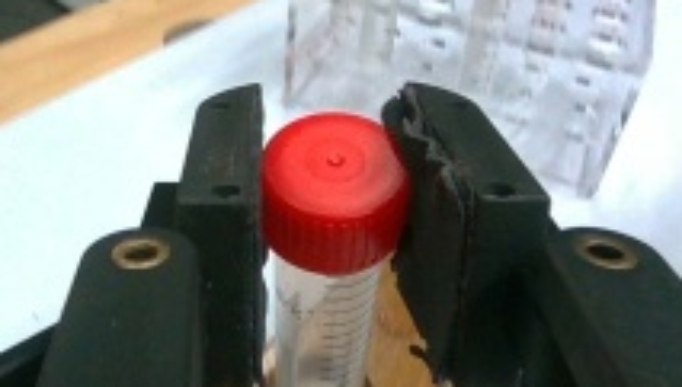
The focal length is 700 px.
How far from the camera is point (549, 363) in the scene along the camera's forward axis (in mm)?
75

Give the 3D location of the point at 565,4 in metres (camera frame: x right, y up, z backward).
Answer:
(0.100, 0.085, -0.317)

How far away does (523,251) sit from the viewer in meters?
0.076

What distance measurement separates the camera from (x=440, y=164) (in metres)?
0.080

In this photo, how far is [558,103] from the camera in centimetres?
30.7

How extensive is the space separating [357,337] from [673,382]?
0.155ft

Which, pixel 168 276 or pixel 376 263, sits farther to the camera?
pixel 376 263

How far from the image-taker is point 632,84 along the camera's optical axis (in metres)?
0.287

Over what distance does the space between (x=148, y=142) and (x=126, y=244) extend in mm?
268

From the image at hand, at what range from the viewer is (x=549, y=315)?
71 mm

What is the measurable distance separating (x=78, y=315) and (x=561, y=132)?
0.286 m

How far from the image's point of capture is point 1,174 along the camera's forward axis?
0.982 feet

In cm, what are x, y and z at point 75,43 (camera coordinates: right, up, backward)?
(-16.7, 9.4, -41.7)

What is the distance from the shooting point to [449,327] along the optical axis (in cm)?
7.9

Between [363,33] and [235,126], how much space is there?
0.246m

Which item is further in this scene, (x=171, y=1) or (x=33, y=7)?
(x=33, y=7)

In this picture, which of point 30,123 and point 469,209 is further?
point 30,123

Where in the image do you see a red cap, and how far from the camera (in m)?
(334,199), 0.081 m
